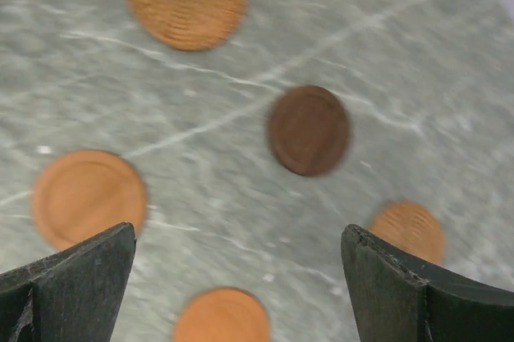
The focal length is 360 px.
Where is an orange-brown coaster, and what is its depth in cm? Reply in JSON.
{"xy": [89, 193], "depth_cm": 29.5}
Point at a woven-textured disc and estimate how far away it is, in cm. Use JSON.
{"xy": [190, 19], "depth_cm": 31.8}
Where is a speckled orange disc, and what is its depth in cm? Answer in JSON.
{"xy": [405, 225], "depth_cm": 37.7}
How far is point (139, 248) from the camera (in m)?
0.311
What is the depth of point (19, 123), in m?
0.286
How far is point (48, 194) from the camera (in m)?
0.287
